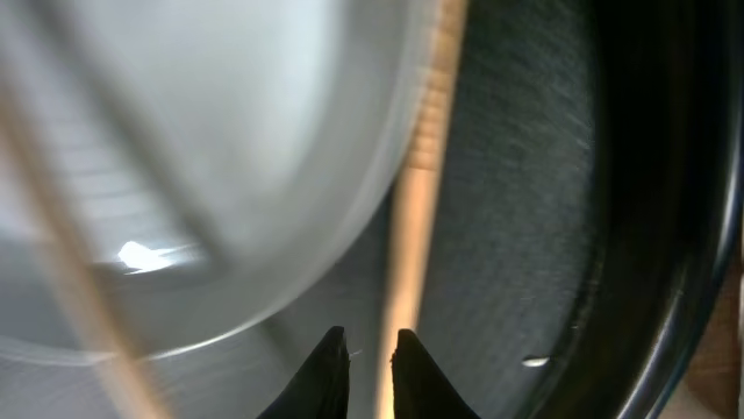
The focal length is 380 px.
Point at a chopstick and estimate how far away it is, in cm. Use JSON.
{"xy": [416, 187], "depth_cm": 9.8}
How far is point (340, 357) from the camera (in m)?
0.08
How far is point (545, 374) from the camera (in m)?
0.13
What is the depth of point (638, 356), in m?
0.10
